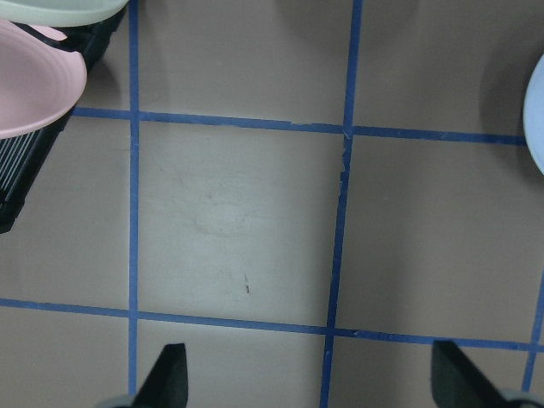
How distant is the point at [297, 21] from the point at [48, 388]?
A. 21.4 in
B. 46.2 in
A
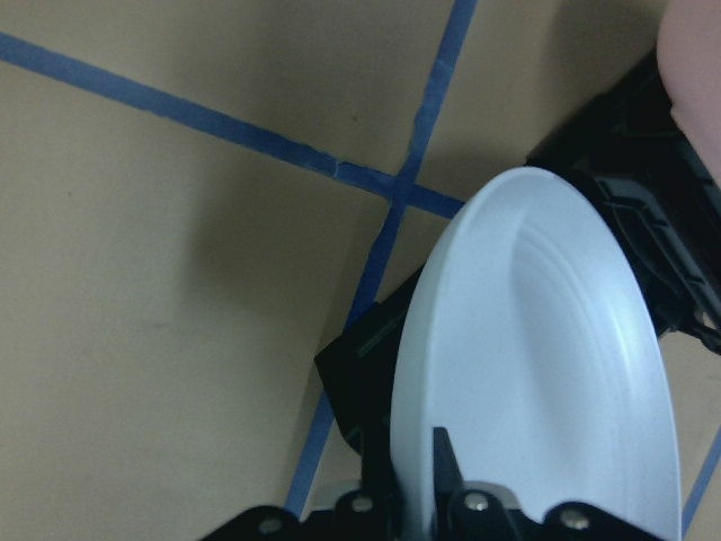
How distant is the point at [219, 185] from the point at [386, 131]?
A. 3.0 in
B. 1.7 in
A
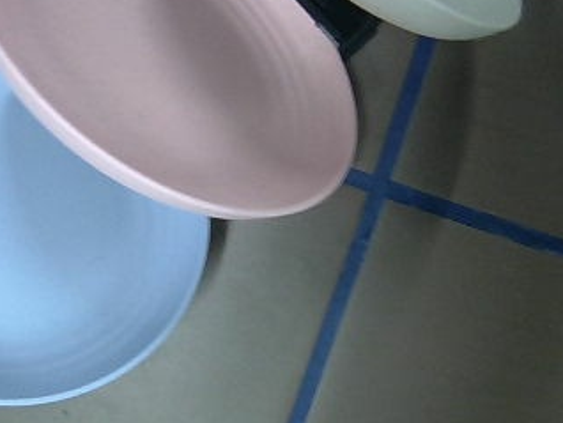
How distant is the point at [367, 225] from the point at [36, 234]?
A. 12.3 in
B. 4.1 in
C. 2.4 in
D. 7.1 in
D
